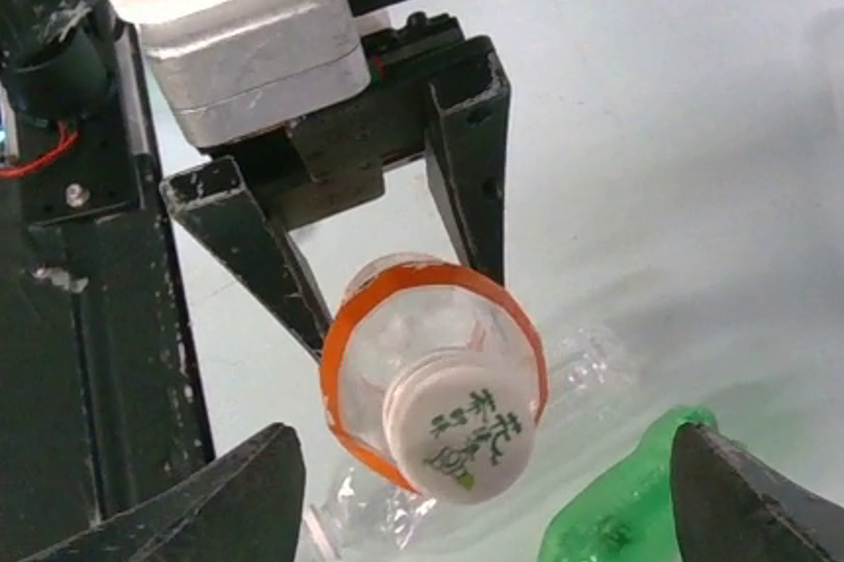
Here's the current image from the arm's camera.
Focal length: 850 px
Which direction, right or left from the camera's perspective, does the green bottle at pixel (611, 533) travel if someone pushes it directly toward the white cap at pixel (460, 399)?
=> left
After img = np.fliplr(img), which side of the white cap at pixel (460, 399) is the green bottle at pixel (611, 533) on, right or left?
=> left
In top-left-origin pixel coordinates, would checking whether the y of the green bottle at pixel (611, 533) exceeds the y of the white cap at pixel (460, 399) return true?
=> yes
